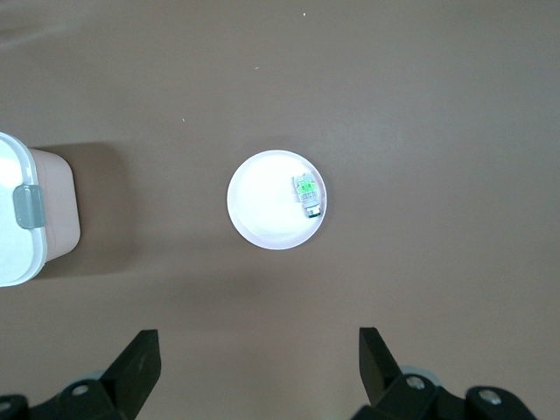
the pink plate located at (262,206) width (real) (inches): 7.3
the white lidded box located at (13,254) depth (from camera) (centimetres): 50.7
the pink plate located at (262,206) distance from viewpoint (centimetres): 63.2
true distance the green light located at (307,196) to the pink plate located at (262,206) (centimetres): 8.6
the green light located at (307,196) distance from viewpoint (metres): 0.613
